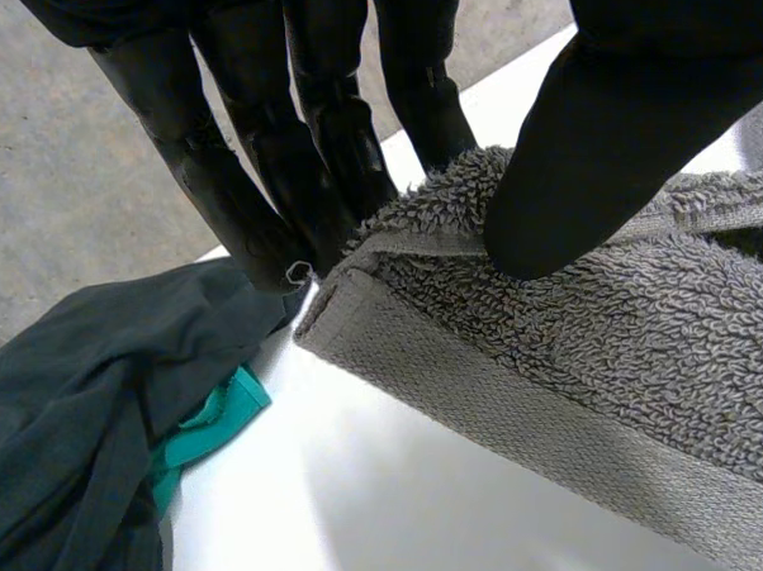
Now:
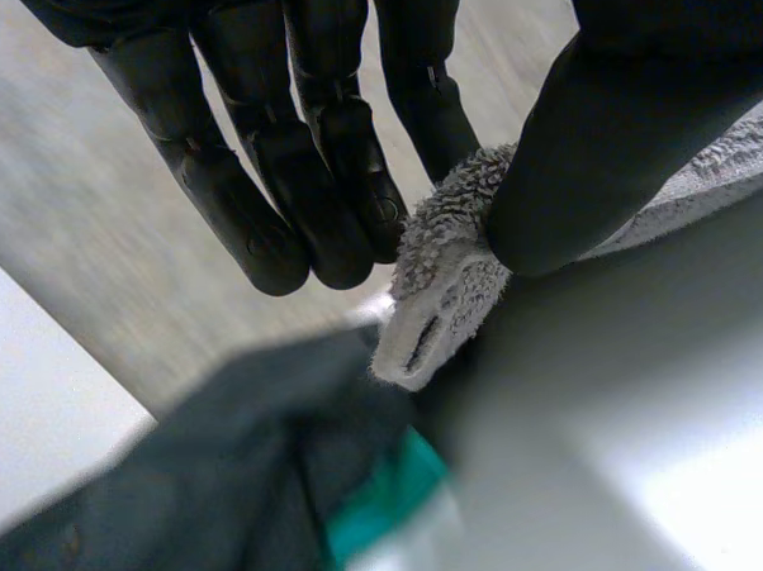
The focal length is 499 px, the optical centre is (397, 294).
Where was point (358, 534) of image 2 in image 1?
[190, 450]
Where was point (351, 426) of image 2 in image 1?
[188, 364]
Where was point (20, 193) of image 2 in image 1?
out of view
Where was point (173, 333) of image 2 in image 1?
[14, 263]
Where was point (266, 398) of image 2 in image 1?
[111, 338]
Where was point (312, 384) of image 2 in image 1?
[154, 328]
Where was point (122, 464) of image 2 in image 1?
out of view
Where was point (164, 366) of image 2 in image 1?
[4, 296]
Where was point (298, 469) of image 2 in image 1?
[138, 398]
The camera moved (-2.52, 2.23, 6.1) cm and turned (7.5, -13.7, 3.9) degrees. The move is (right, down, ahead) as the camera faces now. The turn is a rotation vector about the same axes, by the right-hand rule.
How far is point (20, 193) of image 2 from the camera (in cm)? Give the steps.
In image 1: out of view, so can't triangulate
Depth by eye ≈ 50.3 cm
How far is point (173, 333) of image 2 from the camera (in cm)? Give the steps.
In image 1: (14, 263)
Lens distortion: small
Corrected for the turn = (14, 263) rotated by (-7.5, 13.7, -3.9) degrees = (177, 347)
Disparity in y = 347 - 333 = 14 px
Pixels from centre = 347 - 294 = 53 px
Depth = (focal length · move down - pixels from centre · move ahead) / disparity = (499 · 2.23 - 53 · 6.1) / 14 = (1112.77 - 323.3) / 14 = 789.47 / 14 = 56.4 cm
